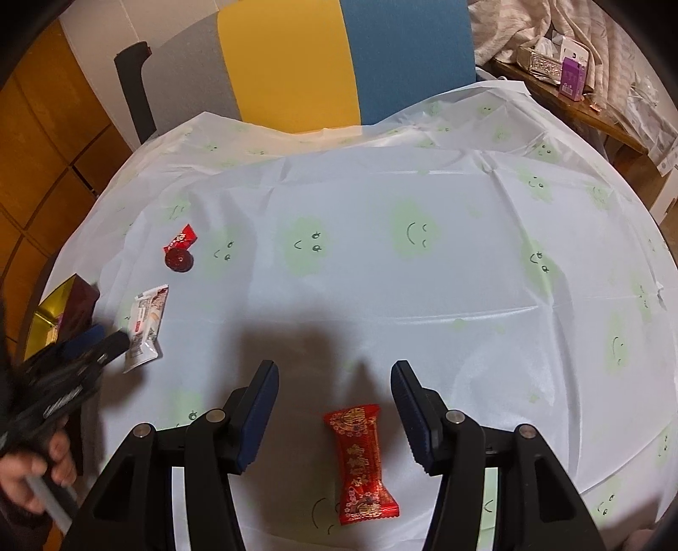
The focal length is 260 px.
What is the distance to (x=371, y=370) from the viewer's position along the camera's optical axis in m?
0.173

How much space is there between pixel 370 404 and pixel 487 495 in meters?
0.111

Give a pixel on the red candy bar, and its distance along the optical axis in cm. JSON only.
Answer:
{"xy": [360, 462], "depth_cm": 13.2}

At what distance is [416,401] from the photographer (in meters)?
0.087

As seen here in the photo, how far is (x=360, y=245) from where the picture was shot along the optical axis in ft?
0.733

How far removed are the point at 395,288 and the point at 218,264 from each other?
0.169m

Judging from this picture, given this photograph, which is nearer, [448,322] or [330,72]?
[448,322]

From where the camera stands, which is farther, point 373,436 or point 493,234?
point 493,234

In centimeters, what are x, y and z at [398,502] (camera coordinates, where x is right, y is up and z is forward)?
(4.2, -13.2, 12.5)

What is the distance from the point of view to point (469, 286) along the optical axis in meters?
0.187

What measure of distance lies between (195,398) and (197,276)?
12.1 centimetres

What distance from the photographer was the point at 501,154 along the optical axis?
0.255 meters

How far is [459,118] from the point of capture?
48.7 cm

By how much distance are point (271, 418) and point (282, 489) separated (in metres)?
0.053

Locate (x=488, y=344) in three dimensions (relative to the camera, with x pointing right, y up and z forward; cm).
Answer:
(11.4, -3.5, 16.4)

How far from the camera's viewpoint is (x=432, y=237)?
0.214 metres

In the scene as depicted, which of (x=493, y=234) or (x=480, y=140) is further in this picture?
(x=480, y=140)

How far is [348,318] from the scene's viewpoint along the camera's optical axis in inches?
7.63
